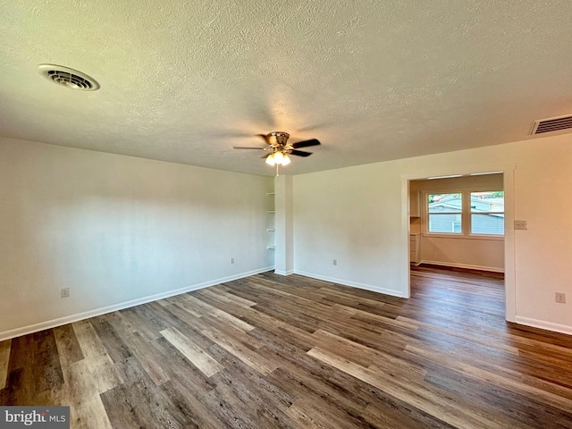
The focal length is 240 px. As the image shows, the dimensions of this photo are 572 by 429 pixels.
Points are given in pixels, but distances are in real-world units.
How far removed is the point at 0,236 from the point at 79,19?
3.19 meters

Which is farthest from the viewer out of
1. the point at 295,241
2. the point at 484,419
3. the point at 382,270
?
the point at 295,241

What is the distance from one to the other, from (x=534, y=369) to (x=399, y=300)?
5.85ft

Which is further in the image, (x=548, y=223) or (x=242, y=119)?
(x=548, y=223)

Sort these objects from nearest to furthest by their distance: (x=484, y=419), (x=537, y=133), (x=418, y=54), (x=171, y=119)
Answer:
(x=418, y=54) → (x=484, y=419) → (x=171, y=119) → (x=537, y=133)

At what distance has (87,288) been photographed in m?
3.38

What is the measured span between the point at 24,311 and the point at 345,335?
3.98m

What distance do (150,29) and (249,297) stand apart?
12.4 feet

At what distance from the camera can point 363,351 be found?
249cm

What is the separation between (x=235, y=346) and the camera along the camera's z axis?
2617mm

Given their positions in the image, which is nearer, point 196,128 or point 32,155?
point 196,128

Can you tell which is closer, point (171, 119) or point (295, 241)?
point (171, 119)

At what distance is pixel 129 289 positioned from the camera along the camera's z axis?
3.77 meters

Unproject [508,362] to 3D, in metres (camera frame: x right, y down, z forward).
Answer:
(2.14, 1.42, 2.27)

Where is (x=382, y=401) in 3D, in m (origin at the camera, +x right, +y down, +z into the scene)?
(0.75, 1.45, 1.82)

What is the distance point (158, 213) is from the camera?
13.5 ft

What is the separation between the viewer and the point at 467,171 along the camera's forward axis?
338 cm

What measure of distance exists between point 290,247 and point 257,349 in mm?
3190

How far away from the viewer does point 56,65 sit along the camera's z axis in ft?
4.68

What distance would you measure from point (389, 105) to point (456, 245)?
5925mm

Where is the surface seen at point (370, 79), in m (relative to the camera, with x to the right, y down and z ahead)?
(0.57, -0.92, 1.61)

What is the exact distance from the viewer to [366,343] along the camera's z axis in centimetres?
265

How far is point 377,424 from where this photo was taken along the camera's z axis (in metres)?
1.63
